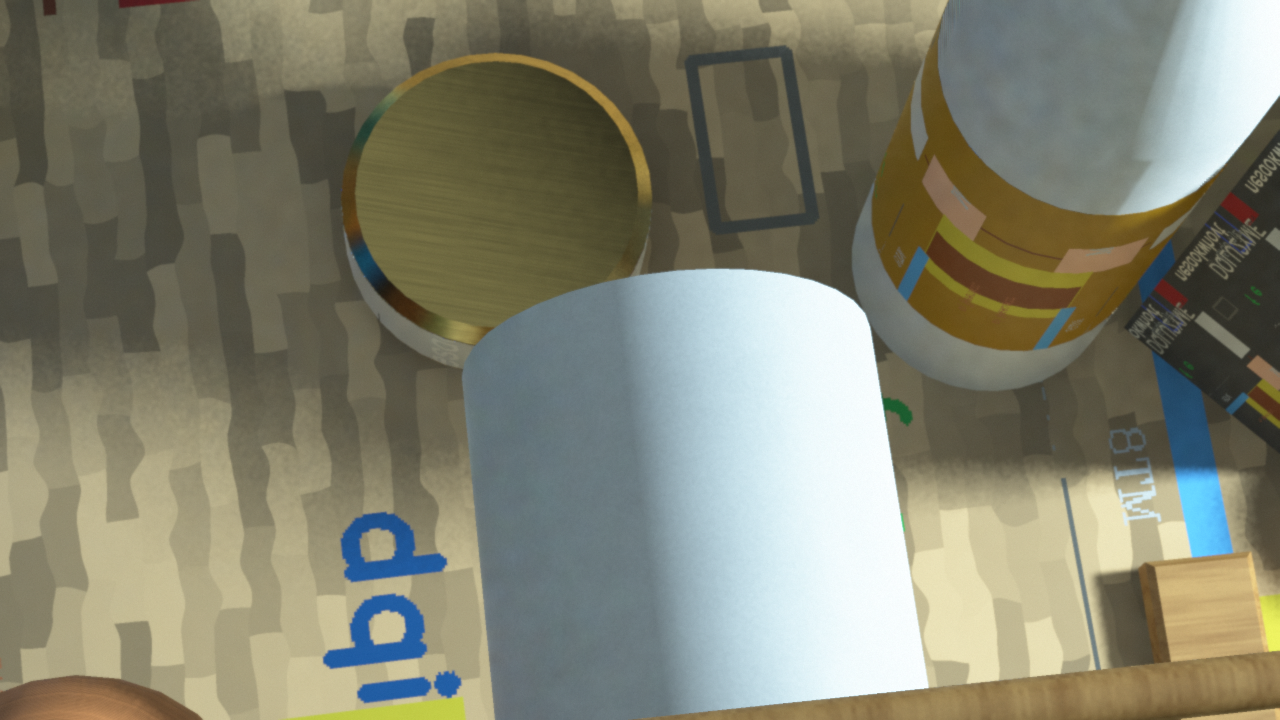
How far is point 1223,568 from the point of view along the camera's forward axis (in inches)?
29.34

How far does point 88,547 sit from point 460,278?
12.6 cm

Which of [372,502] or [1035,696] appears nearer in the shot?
[1035,696]

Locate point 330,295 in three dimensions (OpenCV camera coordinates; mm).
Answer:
(-87, -18, 765)

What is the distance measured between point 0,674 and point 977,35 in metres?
0.321

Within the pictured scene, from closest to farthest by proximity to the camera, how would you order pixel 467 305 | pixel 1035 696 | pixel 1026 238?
pixel 1035 696
pixel 1026 238
pixel 467 305

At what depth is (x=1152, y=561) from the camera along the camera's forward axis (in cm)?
74.7

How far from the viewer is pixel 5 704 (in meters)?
0.447

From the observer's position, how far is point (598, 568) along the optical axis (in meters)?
0.437

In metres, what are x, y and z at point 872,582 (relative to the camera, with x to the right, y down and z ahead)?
(0.038, 0.036, 0.444)

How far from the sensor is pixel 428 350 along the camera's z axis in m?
0.749

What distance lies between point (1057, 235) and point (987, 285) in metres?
0.048

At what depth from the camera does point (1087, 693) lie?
0.402 m

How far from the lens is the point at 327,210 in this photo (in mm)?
772

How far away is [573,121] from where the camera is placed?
2.448 feet

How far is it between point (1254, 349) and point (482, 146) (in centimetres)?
21.5

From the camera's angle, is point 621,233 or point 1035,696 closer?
point 1035,696
